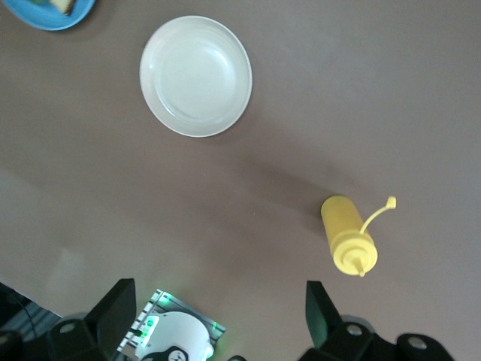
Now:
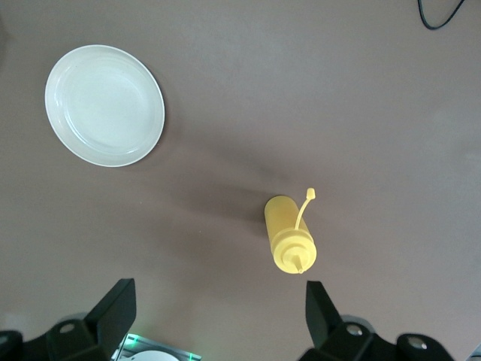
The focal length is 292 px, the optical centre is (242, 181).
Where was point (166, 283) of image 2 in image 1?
[210, 255]
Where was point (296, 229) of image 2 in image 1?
[361, 232]
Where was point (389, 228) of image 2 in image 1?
[443, 251]
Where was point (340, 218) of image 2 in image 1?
[395, 230]
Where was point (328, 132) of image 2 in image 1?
[406, 143]
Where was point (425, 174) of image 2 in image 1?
out of view
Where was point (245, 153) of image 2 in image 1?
[316, 148]
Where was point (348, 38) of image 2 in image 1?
[454, 51]
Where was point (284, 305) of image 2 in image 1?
hidden
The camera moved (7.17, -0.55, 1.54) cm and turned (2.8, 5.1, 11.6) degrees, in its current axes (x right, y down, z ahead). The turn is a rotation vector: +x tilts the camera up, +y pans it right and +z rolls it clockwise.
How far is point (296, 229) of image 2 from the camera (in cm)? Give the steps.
Same point in image 1: (361, 232)
Lens distortion: small
Without the rotation = (361, 232) rotated by (-2.8, -5.1, -11.6) degrees = (342, 223)
Shift in x = 342 − 296 = 46 px
Pixels from centre = 342 − 242 = 100 px
Depth = (focal length × move right − pixels from centre × move ahead) / shift = (292 × 7.17 − 100 × 1.54) / 46 = (2093.64 − 154) / 46 = 1939.64 / 46 = 42.2 cm
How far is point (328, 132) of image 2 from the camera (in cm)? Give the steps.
Same point in image 1: (406, 143)
Lens distortion: small
Without the rotation = (406, 143) rotated by (-2.8, -5.1, -11.6) degrees = (364, 131)
Shift in x = 364 − 328 = 36 px
Pixels from centre = 364 − 242 = 122 px
Depth = (focal length × move right − pixels from centre × move ahead) / shift = (292 × 7.17 − 122 × 1.54) / 36 = (2093.64 − 187.88) / 36 = 1905.76 / 36 = 52.9 cm
